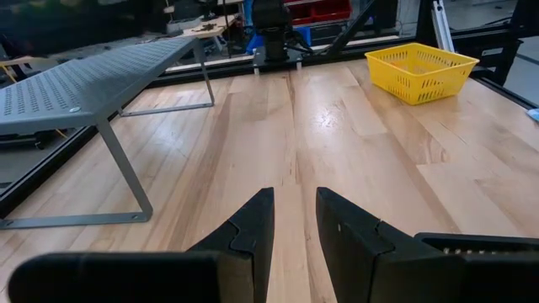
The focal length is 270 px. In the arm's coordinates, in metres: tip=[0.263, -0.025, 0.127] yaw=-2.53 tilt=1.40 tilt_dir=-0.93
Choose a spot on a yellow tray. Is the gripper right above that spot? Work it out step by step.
Yellow tray: pixel (419, 81)
Spot straight below the gripper: below the image
Gap right in the image ≈ 0.204 m
Gap up in the image ≈ 0.331 m
Image right, in the arm's axes = (cos(yaw), sin(yaw)) = (cos(-2.53), sin(-2.53)) = (-0.819, -0.574)
Image up, in the arm's axes = (-sin(yaw), cos(yaw)) = (0.574, -0.819)
Move = gap right × image right + gap up × image up = 0.204 × (-0.819, -0.574) + 0.331 × (0.574, -0.819) = (0.023, -0.388) m
Goal = tip + move = (0.263, -0.025) + (0.023, -0.388) = (0.286, -0.413) m
Distance to move = √(0.023² + (-0.388)²) = 0.389 m
Lined up (within 0.02 m)? 0.389 ≥ 0.02, so no
